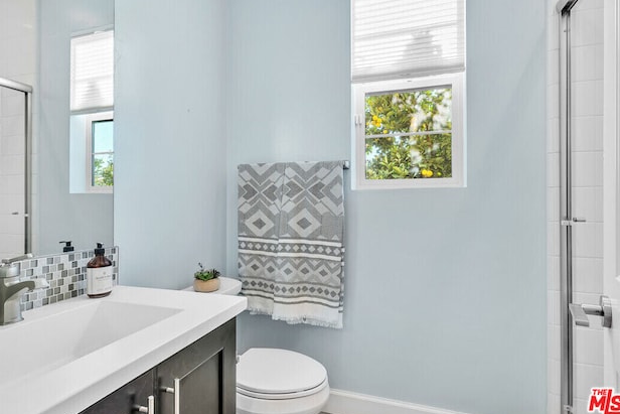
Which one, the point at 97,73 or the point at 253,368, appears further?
the point at 253,368

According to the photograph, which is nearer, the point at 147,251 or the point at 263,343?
the point at 147,251

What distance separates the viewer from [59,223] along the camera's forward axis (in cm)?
113

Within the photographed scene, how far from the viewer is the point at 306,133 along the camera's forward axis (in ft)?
6.29

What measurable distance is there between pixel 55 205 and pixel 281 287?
1.06 metres

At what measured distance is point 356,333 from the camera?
1845mm

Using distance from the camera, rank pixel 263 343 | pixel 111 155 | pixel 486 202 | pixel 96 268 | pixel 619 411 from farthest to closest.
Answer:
pixel 263 343 → pixel 486 202 → pixel 111 155 → pixel 96 268 → pixel 619 411

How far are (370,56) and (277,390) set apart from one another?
1.61 m

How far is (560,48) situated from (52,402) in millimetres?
1992

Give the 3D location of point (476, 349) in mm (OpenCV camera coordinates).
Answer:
(790, 673, 1650)

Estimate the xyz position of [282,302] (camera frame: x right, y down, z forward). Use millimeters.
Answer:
(-145, 501, 1836)

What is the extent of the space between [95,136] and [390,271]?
142 centimetres

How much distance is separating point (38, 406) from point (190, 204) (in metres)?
1.32

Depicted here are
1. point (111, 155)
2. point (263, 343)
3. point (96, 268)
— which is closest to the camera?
point (96, 268)

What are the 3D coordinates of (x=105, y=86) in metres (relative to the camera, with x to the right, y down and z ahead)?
(-0.75, -0.45, 1.30)

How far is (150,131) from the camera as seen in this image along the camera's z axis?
4.98 ft

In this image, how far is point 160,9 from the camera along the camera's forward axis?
1.59 meters

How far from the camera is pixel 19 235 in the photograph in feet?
3.32

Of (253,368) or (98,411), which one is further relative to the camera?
(253,368)

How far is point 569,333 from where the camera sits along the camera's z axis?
1.45 m

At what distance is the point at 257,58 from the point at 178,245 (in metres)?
1.15

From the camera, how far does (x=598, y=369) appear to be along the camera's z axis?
136cm

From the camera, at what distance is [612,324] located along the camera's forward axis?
610 millimetres
